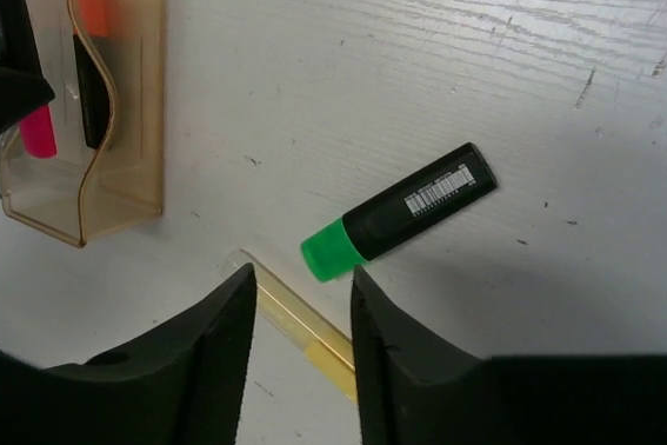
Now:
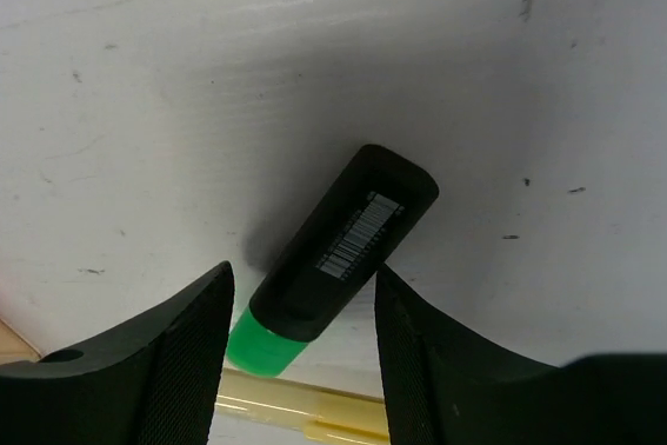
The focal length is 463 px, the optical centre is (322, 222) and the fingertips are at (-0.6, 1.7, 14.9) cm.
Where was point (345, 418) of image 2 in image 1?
[340, 350]
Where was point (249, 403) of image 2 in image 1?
[282, 307]
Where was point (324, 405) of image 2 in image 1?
[329, 334]
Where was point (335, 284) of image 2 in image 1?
[408, 218]
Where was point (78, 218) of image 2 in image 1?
[275, 120]
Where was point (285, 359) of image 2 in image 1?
[344, 267]
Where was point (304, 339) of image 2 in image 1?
[365, 255]
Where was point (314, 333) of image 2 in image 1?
[374, 253]
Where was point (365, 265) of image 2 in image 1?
[433, 212]
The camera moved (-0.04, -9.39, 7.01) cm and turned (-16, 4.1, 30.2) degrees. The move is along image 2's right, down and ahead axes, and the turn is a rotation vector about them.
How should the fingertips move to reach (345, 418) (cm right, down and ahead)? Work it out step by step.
Same point in image 1: (340, 350)
Lens distortion: small
With the camera's turn undone = (340, 350) rotated by (16, -4.1, -30.2) degrees = (335, 206)
Shift in y = 206 - 418 = -212 px
Pixels from centre = 206 - 222 = -16 px
Depth = (focal length · move down - pixels from centre · move ahead) / shift = (463 · (-9.39) - (-16) · 7.01) / (-212) = (-4347.57 - (-112.16)) / (-212) = -4235.41 / (-212) = 20.0 cm
Right of the camera = (x - centre x) · depth / focal length = (345 - 322) · 20.0 / 463 = 1.0 cm
Down from the camera = (y - centre y) · depth / focal length = (418 - 222) · 20.0 / 463 = 8.5 cm
From the fingertips = (right, down, depth) - fingertips = (1.0, 8.5, 20.0) - (-0.6, 1.7, 14.9) = (1.6, 6.8, 5.1) cm
Between the fingers? no
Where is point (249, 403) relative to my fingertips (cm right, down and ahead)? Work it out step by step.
Same point in image 1: (282, 307)
Lens distortion: small
With the camera's turn undone = (282, 307) rotated by (16, -4.1, -30.2) degrees = (265, 200)
Shift in y = 200 - 403 = -203 px
Pixels from centre = 200 - 222 = -22 px
Depth = (focal length · move down - pixels from centre · move ahead) / shift = (463 · (-9.39) - (-22) · 7.01) / (-203) = (-4347.57 - (-154.22)) / (-203) = -4193.35 / (-203) = 20.7 cm
Right of the camera = (x - centre x) · depth / focal length = (249 - 322) · 20.7 / 463 = -3.3 cm
Down from the camera = (y - centre y) · depth / focal length = (403 - 222) · 20.7 / 463 = 8.1 cm
From the fingertips = (right, down, depth) - fingertips = (-3.3, 8.1, 20.7) - (-0.6, 1.7, 14.9) = (-2.7, 6.4, 5.8) cm
Between the fingers? no
